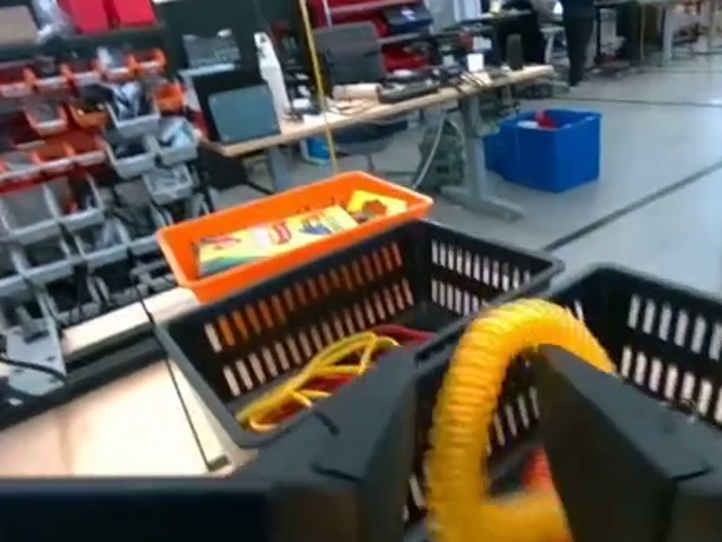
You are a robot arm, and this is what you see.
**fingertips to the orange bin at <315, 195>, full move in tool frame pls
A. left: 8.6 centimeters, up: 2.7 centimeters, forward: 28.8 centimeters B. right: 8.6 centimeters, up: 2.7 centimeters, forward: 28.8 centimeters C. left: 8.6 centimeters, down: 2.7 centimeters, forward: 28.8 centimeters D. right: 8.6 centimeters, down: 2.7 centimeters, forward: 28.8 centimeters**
C.

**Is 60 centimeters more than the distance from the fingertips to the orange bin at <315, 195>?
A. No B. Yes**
B.

